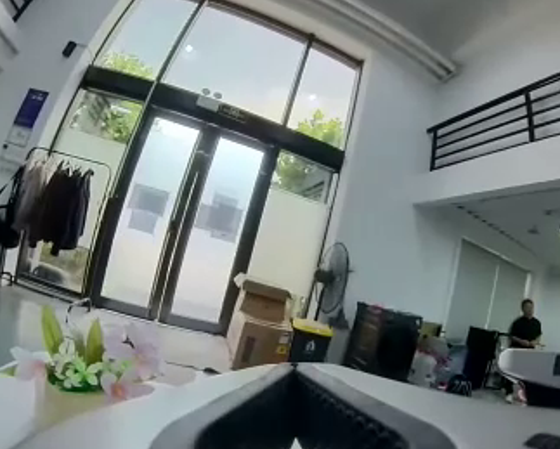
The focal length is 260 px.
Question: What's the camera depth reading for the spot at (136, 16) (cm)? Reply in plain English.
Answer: About 287 centimetres.

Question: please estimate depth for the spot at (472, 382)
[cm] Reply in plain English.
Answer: About 339 centimetres.

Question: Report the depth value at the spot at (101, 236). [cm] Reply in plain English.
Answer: That's 260 centimetres.

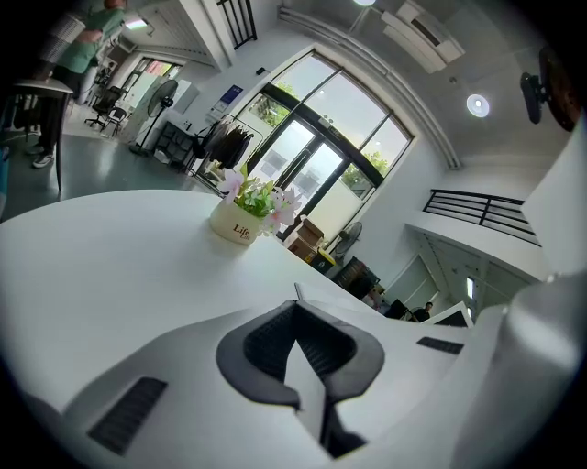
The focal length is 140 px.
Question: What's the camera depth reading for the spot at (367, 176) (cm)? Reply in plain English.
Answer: About 287 centimetres.

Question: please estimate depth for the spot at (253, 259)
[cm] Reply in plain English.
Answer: About 30 centimetres.

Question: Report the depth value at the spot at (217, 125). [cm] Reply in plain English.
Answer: That's 203 centimetres.

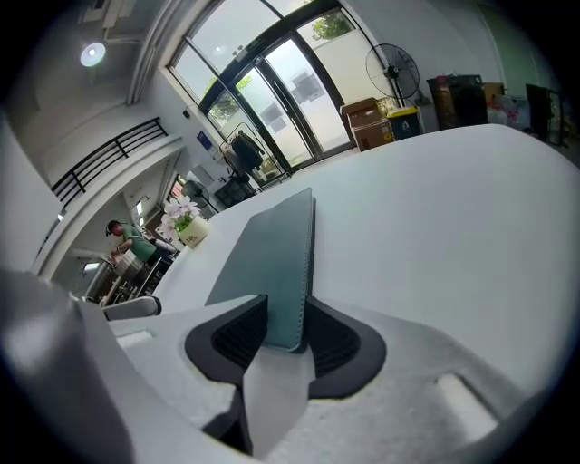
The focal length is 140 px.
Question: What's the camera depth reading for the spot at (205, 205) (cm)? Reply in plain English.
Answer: About 334 centimetres.

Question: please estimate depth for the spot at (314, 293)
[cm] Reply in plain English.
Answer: About 12 centimetres.

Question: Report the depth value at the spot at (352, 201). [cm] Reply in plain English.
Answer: That's 18 centimetres.

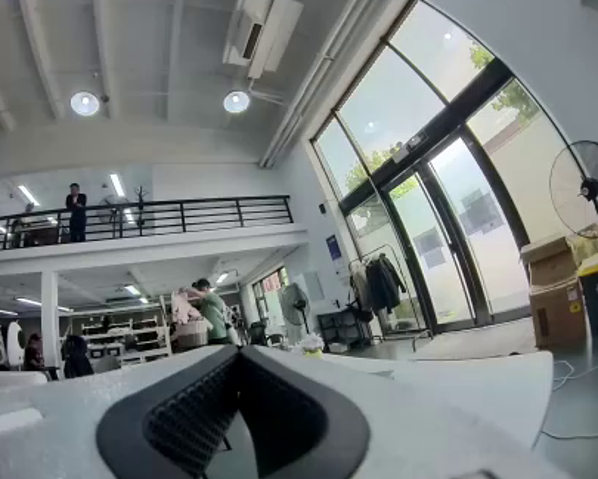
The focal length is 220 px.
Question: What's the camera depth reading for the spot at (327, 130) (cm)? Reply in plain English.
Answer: About 469 centimetres.

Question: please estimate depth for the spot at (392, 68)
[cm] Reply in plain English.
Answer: About 315 centimetres.

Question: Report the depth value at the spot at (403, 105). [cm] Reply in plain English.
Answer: That's 317 centimetres.

